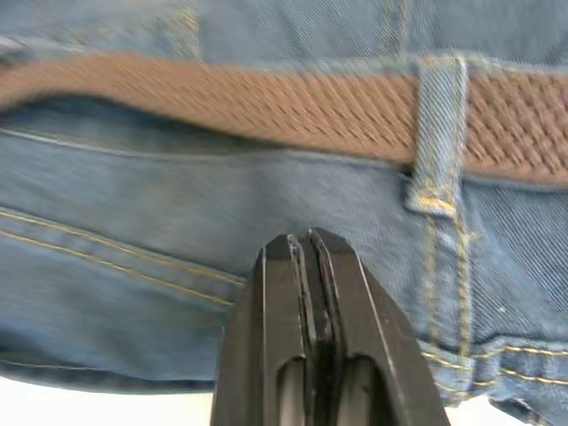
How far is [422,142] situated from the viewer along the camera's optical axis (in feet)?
0.313

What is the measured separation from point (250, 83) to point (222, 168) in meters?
0.028

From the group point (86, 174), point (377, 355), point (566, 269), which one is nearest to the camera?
point (377, 355)

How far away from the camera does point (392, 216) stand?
0.100 metres

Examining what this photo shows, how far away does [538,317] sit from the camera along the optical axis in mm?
88

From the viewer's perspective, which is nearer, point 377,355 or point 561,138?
point 377,355

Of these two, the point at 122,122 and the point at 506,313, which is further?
the point at 122,122

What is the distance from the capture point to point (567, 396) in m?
0.082

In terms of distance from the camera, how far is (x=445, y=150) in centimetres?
9.4

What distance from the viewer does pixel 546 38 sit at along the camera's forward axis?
0.108 meters

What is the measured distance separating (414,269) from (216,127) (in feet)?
0.236

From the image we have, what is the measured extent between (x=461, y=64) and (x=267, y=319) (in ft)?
0.278

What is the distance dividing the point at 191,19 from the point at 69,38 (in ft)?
0.185

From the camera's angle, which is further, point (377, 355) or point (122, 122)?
point (122, 122)

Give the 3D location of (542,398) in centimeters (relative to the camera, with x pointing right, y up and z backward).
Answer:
(6.6, -4.8, -8.7)

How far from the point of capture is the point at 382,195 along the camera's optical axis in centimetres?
10.1

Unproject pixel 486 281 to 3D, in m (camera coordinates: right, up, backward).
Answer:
(0.054, -0.019, -0.091)

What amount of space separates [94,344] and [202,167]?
66mm

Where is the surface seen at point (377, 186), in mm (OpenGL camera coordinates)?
(27, 7, -102)

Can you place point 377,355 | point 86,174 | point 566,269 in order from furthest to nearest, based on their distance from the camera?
point 86,174 → point 566,269 → point 377,355

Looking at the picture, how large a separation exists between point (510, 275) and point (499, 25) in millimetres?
82

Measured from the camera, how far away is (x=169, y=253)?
0.109 metres

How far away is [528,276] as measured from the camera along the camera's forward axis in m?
0.093
